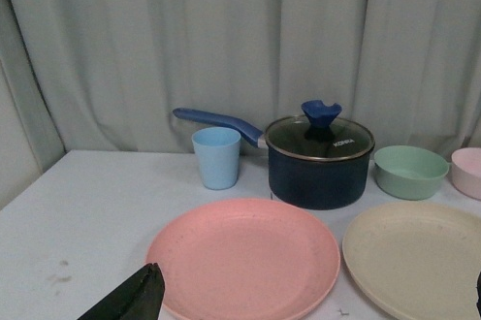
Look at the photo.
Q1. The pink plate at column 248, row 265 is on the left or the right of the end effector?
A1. left

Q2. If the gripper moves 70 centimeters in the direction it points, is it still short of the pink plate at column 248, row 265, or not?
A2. no

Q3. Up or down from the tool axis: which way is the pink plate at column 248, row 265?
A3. down

